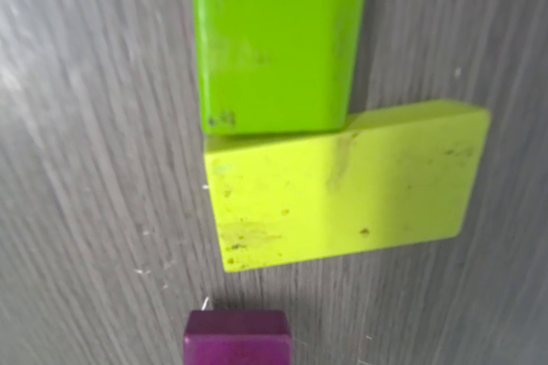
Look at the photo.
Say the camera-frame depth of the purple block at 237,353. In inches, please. 2.9 in
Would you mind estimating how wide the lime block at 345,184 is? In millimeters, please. 28 mm
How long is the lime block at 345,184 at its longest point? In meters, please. 0.058 m
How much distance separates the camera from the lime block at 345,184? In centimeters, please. 6.3 cm
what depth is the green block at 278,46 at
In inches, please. 2.1 in
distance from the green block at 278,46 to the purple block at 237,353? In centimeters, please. 6.4 cm
